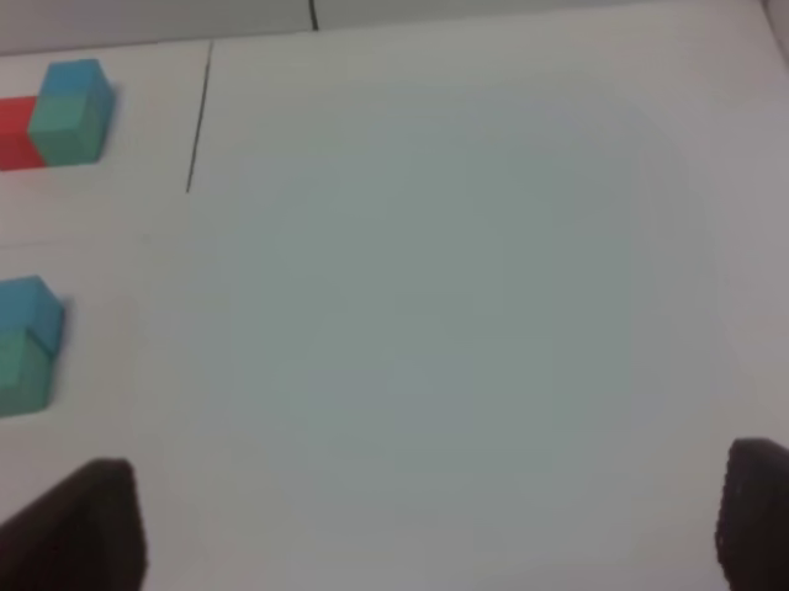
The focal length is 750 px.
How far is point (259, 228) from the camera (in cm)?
53.9
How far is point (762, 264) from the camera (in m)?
0.496
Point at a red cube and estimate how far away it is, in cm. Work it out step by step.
Position in the image: (17, 150)
Edges: (15, 97), (23, 168)
Size in pixels = sqrt((23 - 15)**2 + (168 - 97)**2) = 71 px
Physical size ~ 5.4 cm
Distance = focal length * physical size / size in pixels = 750 * 5.4 / 71 = 57.0 cm
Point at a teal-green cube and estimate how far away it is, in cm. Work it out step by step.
Position in the image: (26, 363)
Edges: (26, 331), (26, 413)
Size in pixels = 413 - 331 = 82 px
Physical size ~ 4.9 cm
Distance = focal length * physical size / size in pixels = 750 * 4.9 / 82 = 44.8 cm
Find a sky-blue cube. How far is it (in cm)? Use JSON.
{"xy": [80, 76], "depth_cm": 58.9}
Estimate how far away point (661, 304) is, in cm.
48.4
